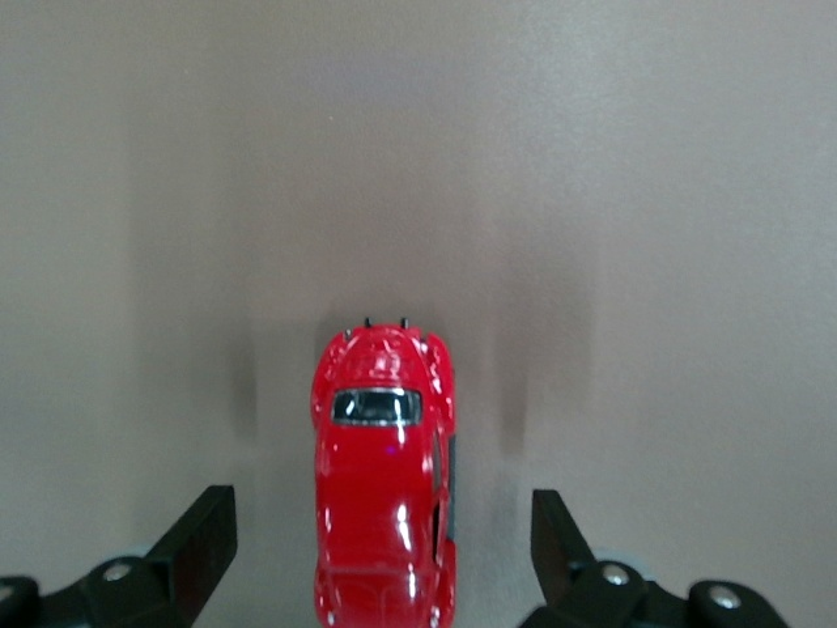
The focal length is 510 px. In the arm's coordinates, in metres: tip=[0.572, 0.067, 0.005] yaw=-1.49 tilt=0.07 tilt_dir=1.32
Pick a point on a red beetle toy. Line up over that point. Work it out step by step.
Red beetle toy: pixel (383, 471)
Where the gripper would land: (388, 500)
Gap right in the image ≈ 0.003 m
Gap up in the image ≈ 0.023 m
Image right, in the arm's axes = (cos(yaw), sin(yaw)) = (cos(-1.49), sin(-1.49)) = (0.081, -0.997)
Image up, in the arm's axes = (-sin(yaw), cos(yaw)) = (0.997, 0.081)
Move = gap right · image right + gap up · image up = 0.003 · (0.081, -0.997) + 0.023 · (0.997, 0.081) = (0.023, -0.001) m
New position = tip + move = (0.572, 0.067) + (0.023, -0.001) = (0.595, 0.066) m
Length of the move = √(0.023² + (-0.001)²) = 0.023 m
Lined up to begin with (within 0.02 m)? 0.023 ≥ 0.02, so no
